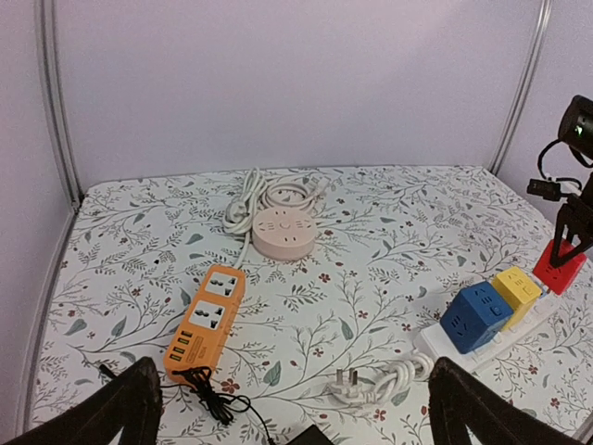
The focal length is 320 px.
From this vantage point, how far off is the surface at (307, 333)?
=> 36.9 centimeters
Which is closer to where the photo was taken from, the surface at (547, 163) or the surface at (538, 273)?
=> the surface at (538, 273)
Give the depth of the surface at (84, 29) relative to the camera.
=> 39.7 centimeters
Tell me the distance between the camera and the surface at (136, 154).
=> 57.1 centimeters
the depth at the surface at (142, 298)?
=> 37.4 centimeters
